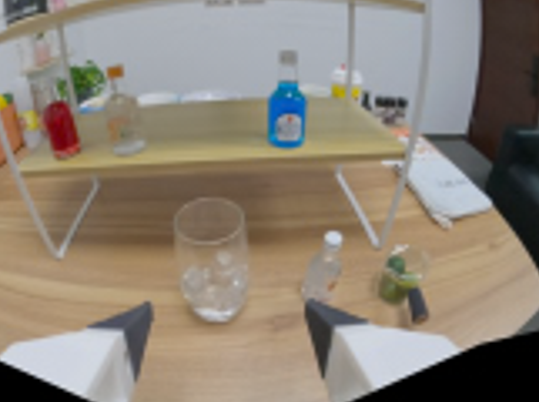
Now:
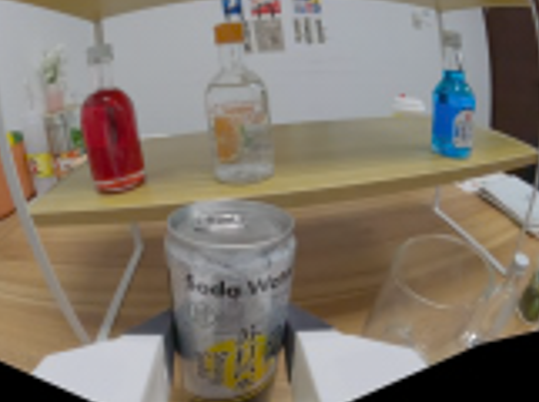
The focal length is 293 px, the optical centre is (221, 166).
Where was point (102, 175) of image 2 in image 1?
[56, 148]
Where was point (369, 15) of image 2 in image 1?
out of view
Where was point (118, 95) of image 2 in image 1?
[62, 105]
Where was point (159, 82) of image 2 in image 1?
[141, 30]
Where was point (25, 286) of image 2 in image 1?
[16, 218]
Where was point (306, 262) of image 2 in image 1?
hidden
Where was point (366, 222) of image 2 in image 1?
[268, 178]
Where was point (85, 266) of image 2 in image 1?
[58, 201]
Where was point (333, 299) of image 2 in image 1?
hidden
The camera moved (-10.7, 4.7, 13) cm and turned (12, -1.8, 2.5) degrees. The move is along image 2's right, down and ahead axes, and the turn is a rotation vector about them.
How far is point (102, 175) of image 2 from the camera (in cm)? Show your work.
Same point in image 1: (56, 148)
Lens distortion: too large to triangulate
Depth ≈ 18.3 cm
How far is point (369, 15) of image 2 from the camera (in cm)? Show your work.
Same point in image 1: out of view, so can't triangulate
Depth ≈ 173.1 cm
